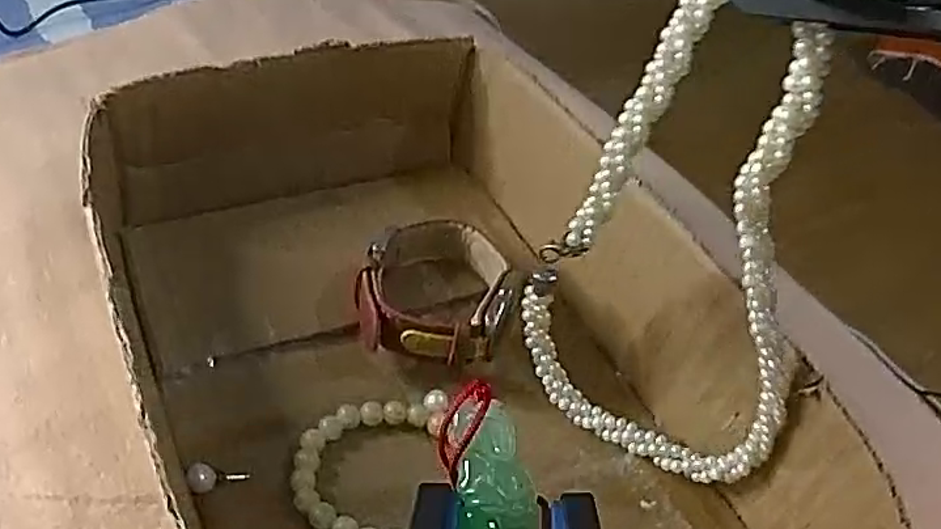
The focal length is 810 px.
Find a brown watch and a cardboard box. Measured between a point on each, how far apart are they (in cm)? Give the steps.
Brown watch: at (427, 242), depth ≈ 30.2 cm
Cardboard box: at (237, 194), depth ≈ 31.1 cm
Difference in the image plane ≈ 8.1 cm
Depth difference = 31.1 − 30.2 = 0.9 cm
Distance = √(difference in the image plane² + depth difference²) = √(8.1² + 0.9²) = 8.1 cm
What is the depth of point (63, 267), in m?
0.277
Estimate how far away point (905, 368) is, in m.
0.835
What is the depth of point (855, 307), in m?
0.896
